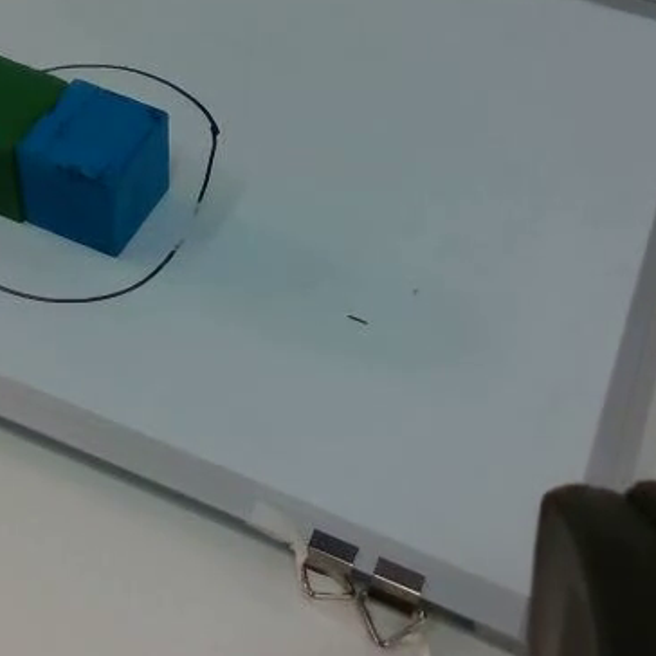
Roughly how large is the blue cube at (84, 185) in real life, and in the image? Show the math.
Real span ≈ 6.8 cm
Opposite edges: (64, 237), (120, 96)
Span in pixels = √((120 - 64)² + (237 - 96)²) = 152 px
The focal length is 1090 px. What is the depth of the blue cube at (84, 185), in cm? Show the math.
Distance from the camera = focal length · real span / span in pixels = 1090 · 6.8 / 152 = 48.8 cm
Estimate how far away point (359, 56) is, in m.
0.595
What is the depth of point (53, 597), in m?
0.400
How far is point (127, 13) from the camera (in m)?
0.617
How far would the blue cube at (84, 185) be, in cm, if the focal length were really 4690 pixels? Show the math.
Distance from the camera = focal length · real span / span in pixels = 4690 · 6.8 / 152 = 209.8 cm
